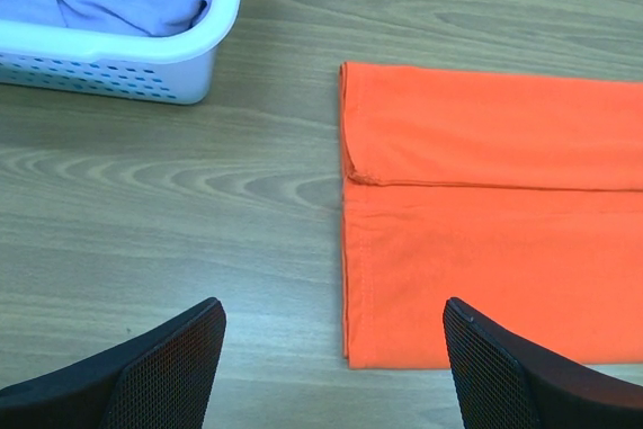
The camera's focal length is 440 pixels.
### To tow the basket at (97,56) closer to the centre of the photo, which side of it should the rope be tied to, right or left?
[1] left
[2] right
[2] right

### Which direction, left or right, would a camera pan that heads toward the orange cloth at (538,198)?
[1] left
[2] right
[2] right

